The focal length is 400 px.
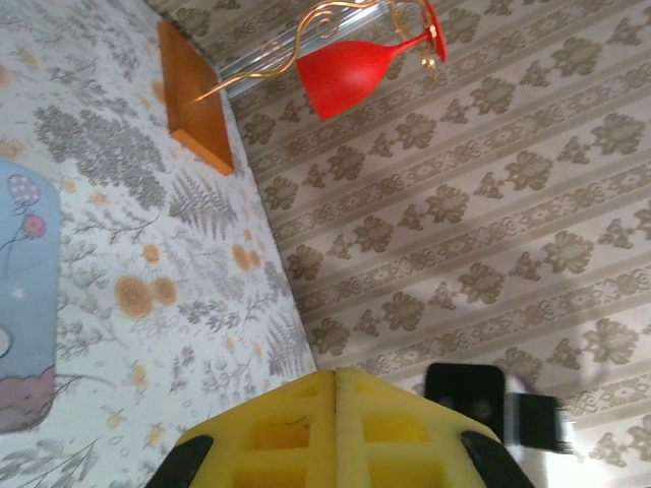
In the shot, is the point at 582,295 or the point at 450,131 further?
the point at 450,131

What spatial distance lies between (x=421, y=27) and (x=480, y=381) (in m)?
0.691

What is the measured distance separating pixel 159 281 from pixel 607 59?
71.8 cm

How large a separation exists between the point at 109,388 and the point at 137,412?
0.030 m

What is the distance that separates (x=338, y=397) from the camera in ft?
0.249

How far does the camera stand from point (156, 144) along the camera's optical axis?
0.460 metres

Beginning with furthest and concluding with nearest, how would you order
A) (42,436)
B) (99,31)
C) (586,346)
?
(586,346) > (99,31) > (42,436)

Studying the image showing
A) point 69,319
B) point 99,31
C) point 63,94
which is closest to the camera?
point 69,319

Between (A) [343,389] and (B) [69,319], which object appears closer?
(A) [343,389]

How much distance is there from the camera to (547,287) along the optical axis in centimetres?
60.5

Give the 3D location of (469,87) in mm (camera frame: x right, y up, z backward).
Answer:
(238, 266, -668)

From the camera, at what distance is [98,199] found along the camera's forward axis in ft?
1.127

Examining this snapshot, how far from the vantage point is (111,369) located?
291 mm

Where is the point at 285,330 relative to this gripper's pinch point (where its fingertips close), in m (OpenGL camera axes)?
(-0.067, -0.094, -0.497)

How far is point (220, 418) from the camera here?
0.070 m

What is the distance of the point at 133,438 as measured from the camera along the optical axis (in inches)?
11.27

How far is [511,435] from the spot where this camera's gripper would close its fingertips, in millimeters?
118

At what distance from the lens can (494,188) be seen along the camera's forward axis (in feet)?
2.104

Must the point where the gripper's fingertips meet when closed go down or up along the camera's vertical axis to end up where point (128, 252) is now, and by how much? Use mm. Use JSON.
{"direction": "up", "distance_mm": 27}

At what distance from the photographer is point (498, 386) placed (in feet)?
0.596

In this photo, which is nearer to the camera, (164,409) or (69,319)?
(69,319)

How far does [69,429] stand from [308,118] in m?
0.629

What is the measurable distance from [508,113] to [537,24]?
15.5 cm

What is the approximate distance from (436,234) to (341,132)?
0.255 meters

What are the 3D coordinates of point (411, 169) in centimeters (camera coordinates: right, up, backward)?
(14.2, 13.0, -68.4)

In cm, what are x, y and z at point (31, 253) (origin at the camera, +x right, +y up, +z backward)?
(-14.3, -0.4, -18.8)

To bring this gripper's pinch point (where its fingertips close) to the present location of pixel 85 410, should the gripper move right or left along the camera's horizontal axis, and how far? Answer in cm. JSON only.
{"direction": "left", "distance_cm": 16.4}
